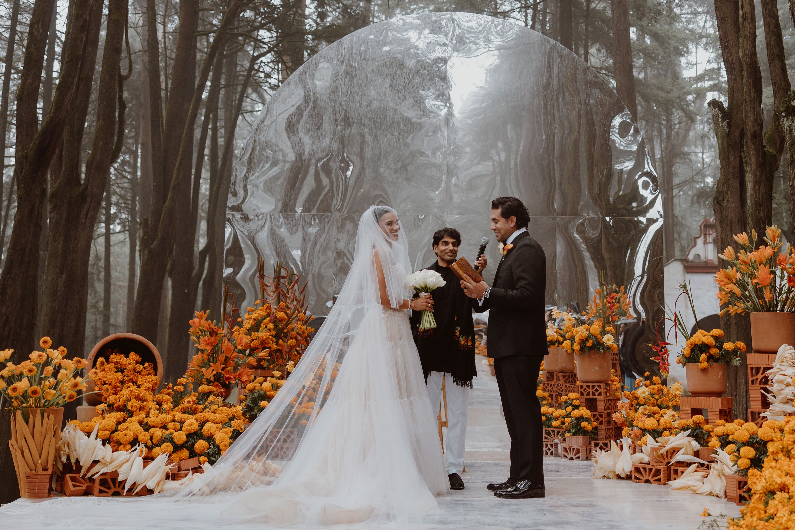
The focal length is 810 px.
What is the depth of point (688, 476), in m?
5.023
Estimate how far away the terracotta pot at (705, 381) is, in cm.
522.3
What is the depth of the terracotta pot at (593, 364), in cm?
662.5
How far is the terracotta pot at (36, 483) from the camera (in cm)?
450.8
